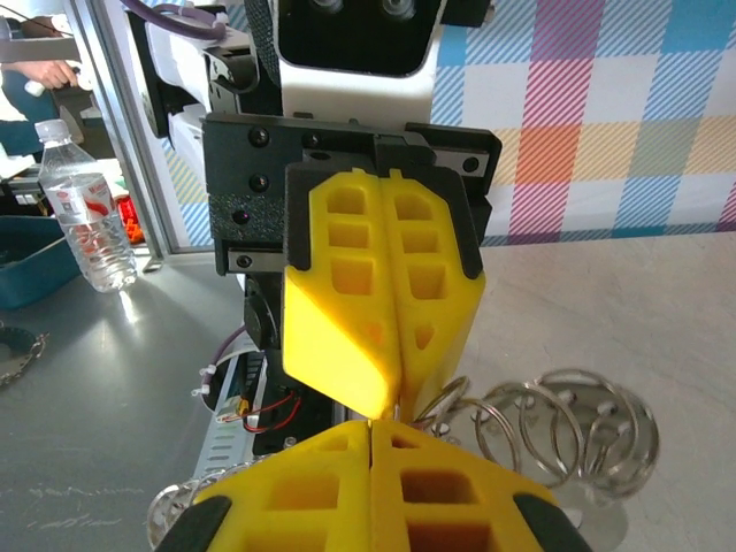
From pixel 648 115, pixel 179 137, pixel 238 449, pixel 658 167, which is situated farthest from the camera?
pixel 658 167

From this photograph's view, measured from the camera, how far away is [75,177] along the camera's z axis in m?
0.558

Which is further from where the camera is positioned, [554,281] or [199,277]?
[199,277]

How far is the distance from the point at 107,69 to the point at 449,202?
24.20 inches

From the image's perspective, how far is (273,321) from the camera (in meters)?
0.360

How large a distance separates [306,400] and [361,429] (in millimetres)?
361

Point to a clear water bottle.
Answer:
(83,212)

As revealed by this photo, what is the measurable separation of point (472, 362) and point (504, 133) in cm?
35.7

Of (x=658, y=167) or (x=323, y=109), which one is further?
(x=658, y=167)

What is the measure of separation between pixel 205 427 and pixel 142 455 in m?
0.057

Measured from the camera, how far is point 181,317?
0.575 meters

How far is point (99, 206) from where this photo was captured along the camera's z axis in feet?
1.901

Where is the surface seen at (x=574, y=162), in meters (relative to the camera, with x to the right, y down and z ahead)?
(0.320, -0.174, 0.679)

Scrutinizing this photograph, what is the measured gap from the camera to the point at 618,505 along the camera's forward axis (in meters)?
0.340

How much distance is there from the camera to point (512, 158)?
0.673 m

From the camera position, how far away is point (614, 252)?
651 mm

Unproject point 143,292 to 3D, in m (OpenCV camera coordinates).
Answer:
(-0.307, 0.021, 0.629)

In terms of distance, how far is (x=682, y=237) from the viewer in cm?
68.0
